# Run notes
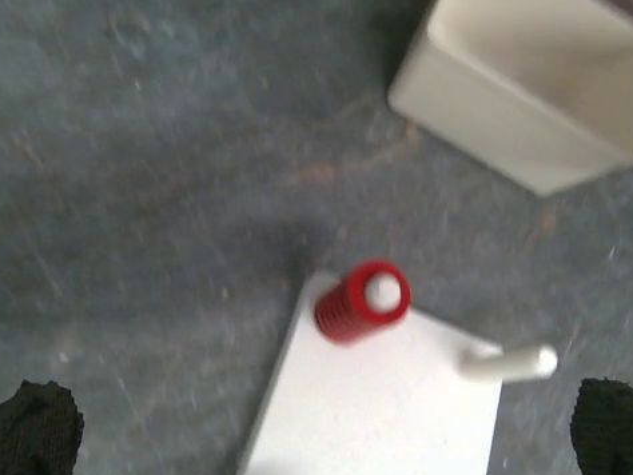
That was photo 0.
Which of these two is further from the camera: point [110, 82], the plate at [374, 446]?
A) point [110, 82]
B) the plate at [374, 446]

A)

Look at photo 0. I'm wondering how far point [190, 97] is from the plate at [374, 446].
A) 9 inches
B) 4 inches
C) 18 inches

A)

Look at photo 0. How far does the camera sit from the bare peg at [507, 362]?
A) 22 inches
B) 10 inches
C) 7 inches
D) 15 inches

B)

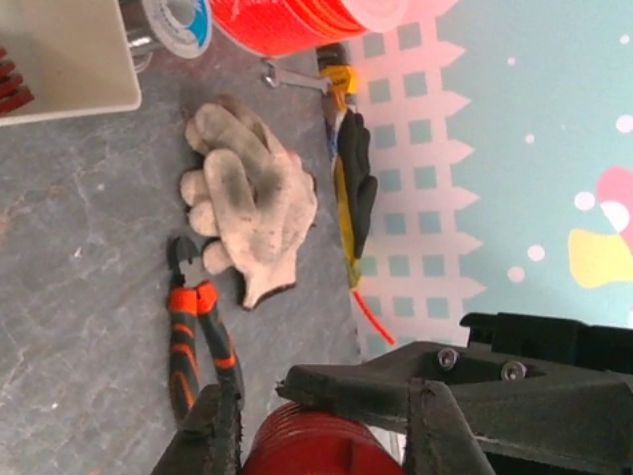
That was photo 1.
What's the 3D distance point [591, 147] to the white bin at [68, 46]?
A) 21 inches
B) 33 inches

A)

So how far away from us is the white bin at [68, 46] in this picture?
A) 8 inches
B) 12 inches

B)

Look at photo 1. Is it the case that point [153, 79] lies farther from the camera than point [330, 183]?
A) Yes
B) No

B)

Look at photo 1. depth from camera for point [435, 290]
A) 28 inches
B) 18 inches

A)

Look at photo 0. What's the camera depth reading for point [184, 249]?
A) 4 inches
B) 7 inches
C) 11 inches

C)

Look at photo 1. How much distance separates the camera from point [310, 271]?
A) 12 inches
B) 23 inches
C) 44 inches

B)

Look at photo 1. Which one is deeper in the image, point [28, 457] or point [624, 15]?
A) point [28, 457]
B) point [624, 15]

B)

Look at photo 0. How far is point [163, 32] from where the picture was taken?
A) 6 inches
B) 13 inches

B)

